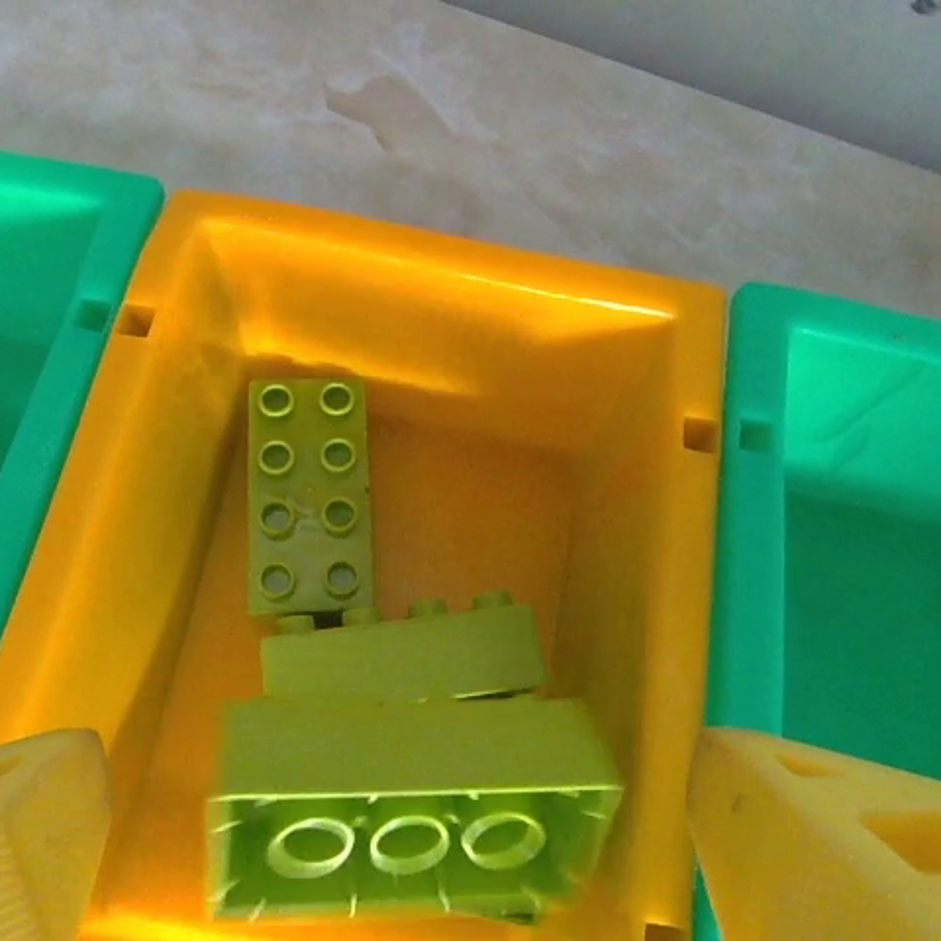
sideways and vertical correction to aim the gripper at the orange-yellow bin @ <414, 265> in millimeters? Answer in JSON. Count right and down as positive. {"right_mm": 4, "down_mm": -43}
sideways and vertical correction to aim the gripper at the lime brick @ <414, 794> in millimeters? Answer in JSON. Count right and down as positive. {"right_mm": 3, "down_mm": 29}
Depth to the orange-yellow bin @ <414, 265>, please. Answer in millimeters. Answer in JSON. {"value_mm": 157}
